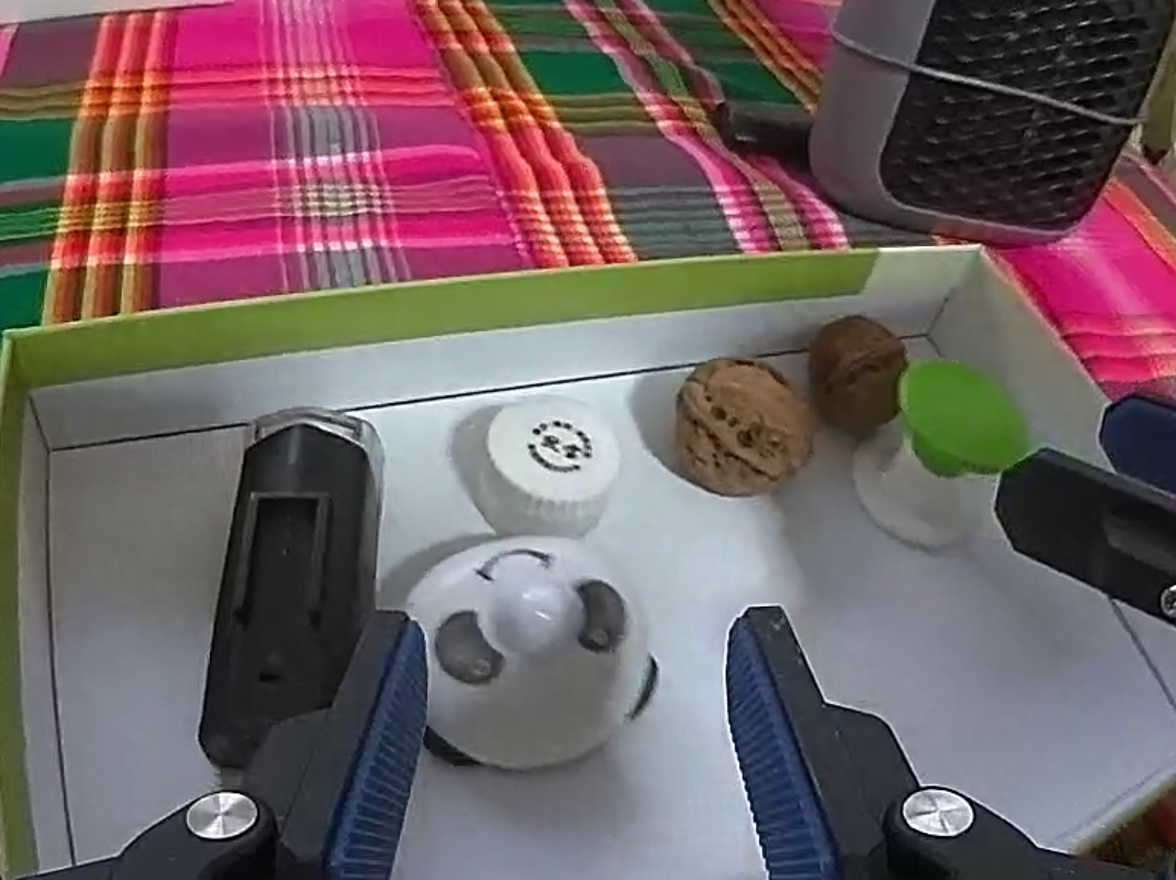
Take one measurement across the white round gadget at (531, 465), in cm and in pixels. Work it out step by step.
True span ≈ 2.8 cm
Opposite edges: (475, 464), (618, 468)
Span in the image = sqrt((618 - 475)^2 + (468 - 464)^2) = 143 px
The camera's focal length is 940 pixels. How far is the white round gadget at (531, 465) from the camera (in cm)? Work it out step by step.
Distance from the camera = focal length * true span / span in the image = 940 * 2.8 / 143 = 18.4 cm
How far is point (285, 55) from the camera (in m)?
0.306
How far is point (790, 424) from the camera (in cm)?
19.5
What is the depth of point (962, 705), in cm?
18.2
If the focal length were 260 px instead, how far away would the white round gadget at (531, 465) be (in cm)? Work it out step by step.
Distance from the camera = focal length * true span / span in the image = 260 * 2.8 / 143 = 5.1 cm
